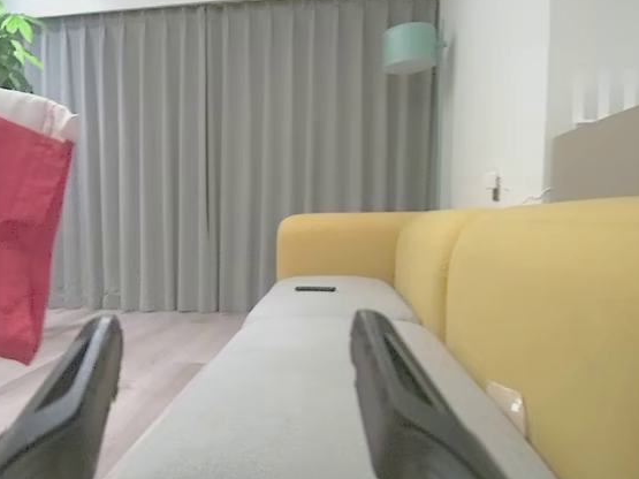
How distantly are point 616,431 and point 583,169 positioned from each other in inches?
44.49

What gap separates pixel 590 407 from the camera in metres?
0.72

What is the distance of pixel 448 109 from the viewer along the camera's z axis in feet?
11.32

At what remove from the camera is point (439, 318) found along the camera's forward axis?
5.721ft

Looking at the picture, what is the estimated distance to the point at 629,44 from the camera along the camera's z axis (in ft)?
6.08

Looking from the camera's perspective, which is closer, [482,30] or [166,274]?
[482,30]

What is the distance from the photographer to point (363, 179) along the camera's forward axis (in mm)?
3880

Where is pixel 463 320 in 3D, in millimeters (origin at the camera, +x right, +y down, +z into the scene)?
(342, 199, 1431)

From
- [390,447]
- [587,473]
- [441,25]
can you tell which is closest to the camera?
[390,447]

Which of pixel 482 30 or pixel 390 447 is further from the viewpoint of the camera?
pixel 482 30

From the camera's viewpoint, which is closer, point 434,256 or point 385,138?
point 434,256

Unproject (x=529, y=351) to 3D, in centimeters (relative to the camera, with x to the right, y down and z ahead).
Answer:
(33.0, 18.2, 95.5)

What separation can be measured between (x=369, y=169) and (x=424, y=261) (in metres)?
1.95

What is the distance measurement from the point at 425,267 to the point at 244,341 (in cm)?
80.2

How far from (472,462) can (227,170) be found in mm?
3895

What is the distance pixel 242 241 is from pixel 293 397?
3053 millimetres

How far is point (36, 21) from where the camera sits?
3780 millimetres

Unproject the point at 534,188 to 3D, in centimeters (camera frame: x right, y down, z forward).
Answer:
(67.1, -15.6, 194.1)

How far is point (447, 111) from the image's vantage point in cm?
352.3

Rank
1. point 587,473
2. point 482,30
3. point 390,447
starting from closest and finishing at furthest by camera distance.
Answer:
point 390,447 → point 587,473 → point 482,30

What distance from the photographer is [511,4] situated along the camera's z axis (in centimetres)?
226.9

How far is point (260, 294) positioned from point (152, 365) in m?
1.51

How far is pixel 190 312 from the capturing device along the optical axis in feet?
12.58
